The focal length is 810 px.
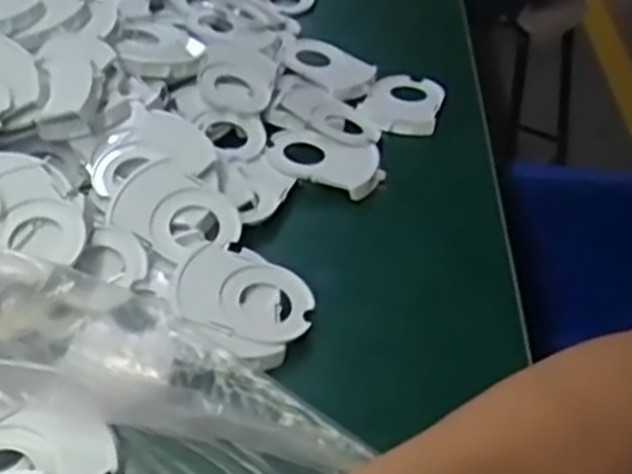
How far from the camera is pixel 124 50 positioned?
1.864 feet

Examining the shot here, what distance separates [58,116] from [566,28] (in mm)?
1289

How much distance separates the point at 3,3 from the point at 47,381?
1.021 feet

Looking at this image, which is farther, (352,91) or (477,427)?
(352,91)

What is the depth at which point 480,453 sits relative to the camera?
1.038ft

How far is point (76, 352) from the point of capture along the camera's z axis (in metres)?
0.39

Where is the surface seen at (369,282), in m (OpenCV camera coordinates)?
(0.031, 0.026, 0.474)

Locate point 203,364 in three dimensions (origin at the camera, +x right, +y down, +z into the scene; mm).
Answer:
(-57, 64, 402)

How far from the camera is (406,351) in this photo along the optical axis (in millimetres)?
444

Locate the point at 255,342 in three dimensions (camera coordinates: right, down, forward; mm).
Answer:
(-32, 55, 421)

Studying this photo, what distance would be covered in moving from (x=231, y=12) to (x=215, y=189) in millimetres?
238

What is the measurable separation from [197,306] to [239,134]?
191mm

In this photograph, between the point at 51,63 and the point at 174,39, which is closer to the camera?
the point at 51,63

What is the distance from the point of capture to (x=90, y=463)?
38.7 centimetres

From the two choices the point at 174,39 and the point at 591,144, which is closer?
the point at 174,39

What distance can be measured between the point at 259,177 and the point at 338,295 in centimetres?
11.0

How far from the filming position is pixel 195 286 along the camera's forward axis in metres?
0.43

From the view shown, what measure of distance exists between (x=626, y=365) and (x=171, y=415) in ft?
0.69

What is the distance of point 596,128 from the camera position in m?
1.80

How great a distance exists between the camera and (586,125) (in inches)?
70.43

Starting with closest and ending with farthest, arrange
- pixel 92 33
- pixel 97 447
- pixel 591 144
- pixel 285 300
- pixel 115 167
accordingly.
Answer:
pixel 97 447 < pixel 285 300 < pixel 115 167 < pixel 92 33 < pixel 591 144

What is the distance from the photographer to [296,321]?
1.435 ft

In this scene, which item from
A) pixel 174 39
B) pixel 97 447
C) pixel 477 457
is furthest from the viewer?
pixel 174 39
